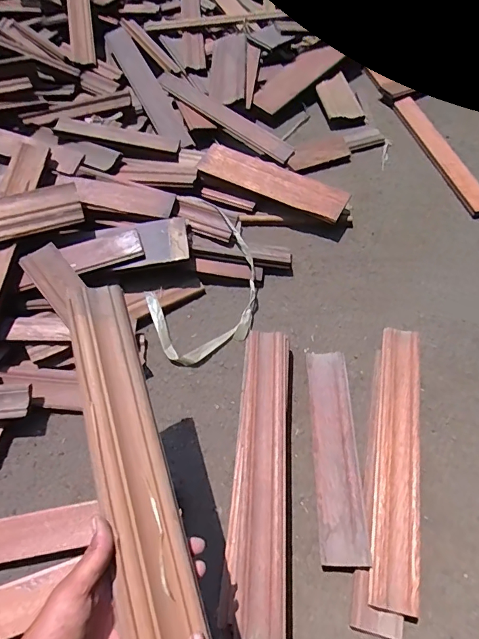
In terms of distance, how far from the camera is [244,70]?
1150mm

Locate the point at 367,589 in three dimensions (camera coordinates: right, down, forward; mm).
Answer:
(159, 336, 529)

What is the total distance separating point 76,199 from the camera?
770 mm

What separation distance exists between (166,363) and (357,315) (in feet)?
1.157

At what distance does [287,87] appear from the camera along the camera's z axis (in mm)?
1138

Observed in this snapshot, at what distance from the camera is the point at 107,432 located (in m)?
0.397

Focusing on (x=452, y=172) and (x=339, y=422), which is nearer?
(x=339, y=422)

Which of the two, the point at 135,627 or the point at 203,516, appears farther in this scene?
the point at 203,516

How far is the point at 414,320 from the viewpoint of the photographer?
2.545ft

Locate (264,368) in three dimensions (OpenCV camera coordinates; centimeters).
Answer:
(3.9, 7.5, 65.2)

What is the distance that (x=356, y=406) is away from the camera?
2.241 ft

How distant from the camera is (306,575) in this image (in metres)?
0.553

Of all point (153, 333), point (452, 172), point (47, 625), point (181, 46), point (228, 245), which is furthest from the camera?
point (181, 46)

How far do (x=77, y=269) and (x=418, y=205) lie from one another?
2.385ft

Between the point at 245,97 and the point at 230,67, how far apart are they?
0.154 m

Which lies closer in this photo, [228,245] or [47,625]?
[47,625]

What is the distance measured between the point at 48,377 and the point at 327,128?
0.902m

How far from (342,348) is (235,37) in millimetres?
1046

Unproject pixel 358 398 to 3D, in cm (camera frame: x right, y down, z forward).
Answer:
(19.4, 12.8, 69.1)

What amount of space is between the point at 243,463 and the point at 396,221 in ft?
2.046

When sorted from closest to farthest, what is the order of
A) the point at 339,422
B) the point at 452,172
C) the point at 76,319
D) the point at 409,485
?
1. the point at 76,319
2. the point at 409,485
3. the point at 339,422
4. the point at 452,172

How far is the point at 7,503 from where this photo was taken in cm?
60.6

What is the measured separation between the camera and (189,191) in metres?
0.885
